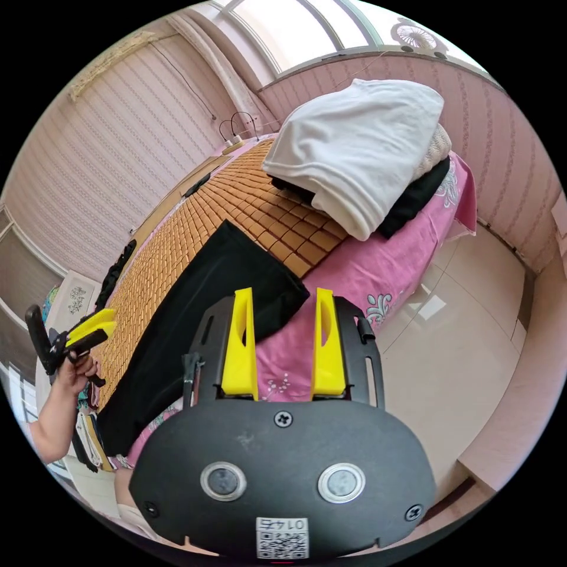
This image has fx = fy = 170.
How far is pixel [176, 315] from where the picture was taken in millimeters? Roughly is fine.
292 millimeters.
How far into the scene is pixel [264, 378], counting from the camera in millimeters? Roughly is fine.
169 millimeters.
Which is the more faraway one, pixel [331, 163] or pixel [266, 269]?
Pixel [266, 269].
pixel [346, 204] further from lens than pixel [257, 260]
No.
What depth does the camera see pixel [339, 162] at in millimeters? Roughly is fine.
134 millimeters.
